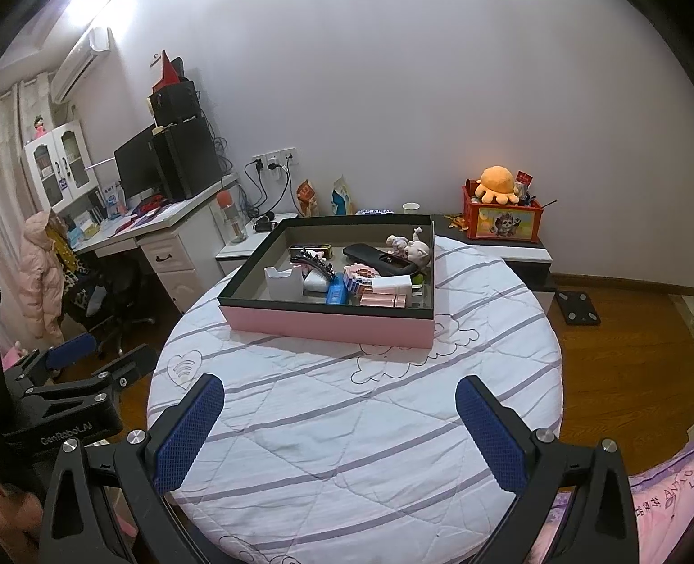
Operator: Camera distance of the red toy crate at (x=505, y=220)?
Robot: 0.968 m from the camera.
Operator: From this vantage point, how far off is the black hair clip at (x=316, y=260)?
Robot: It's roughly 0.426 m from the lens.
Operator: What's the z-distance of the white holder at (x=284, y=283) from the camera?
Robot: Approximately 0.376 m.
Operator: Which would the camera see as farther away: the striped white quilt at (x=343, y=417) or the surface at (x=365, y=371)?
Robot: The surface at (x=365, y=371) is the farther one.
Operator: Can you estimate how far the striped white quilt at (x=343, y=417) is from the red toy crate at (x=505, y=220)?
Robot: Around 1.035 m.
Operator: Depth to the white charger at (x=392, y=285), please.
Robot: I'd estimate 0.339 m.
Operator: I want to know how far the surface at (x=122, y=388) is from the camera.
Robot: It's roughly 0.109 m from the lens.
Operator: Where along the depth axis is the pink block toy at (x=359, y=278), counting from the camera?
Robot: Around 0.369 m.
